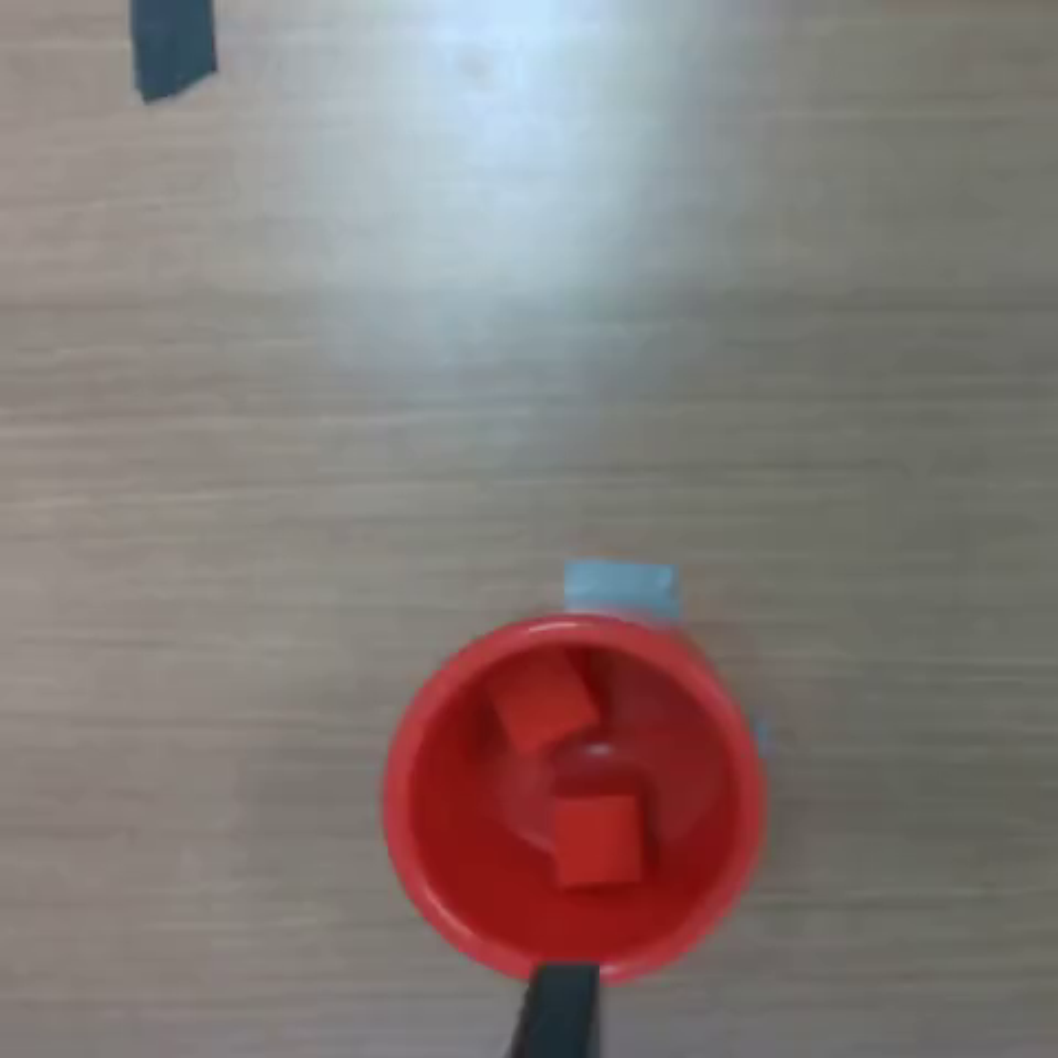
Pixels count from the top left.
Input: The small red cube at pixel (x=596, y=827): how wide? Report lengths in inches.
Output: 1.0 inches
